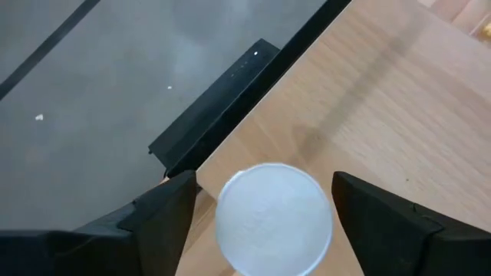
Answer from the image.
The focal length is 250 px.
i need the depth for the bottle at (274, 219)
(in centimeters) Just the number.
8.9
